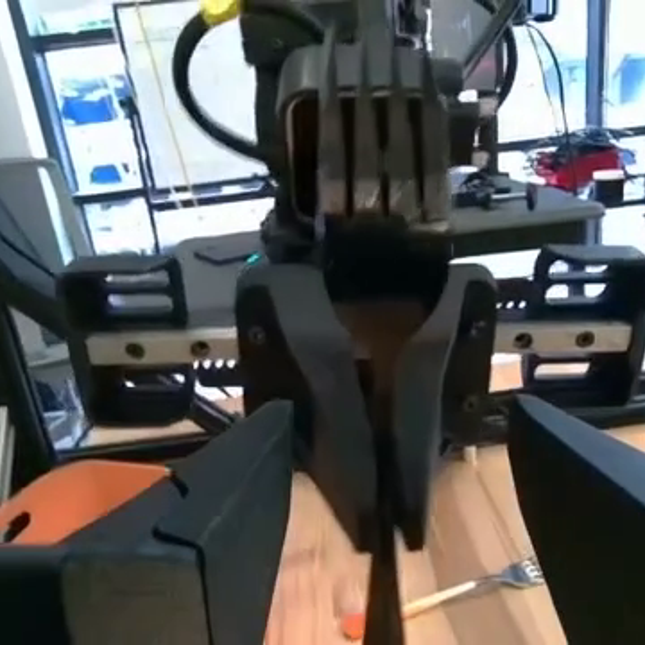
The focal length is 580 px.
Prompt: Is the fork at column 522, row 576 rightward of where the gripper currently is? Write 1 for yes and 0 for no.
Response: 1

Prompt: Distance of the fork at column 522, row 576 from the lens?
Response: From the viewpoint of this photo, the fork at column 522, row 576 is 16.2 inches away.

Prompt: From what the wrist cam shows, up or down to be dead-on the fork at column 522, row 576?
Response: For pointing at the fork at column 522, row 576, the required shift in the wrist image is down.

